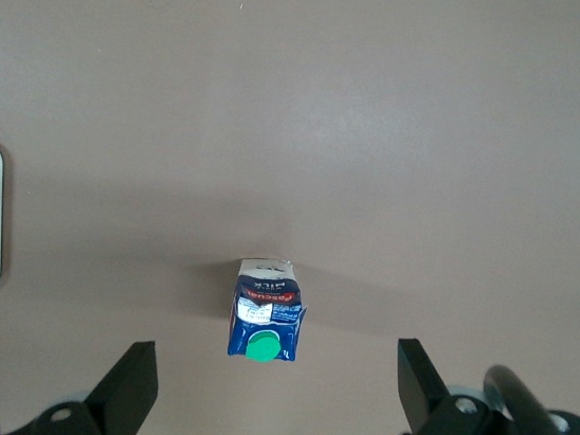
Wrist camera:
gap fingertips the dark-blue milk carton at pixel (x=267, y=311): 0.25 metres
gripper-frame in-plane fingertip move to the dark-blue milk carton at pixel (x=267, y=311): left by 0.02 metres, then down by 0.08 metres
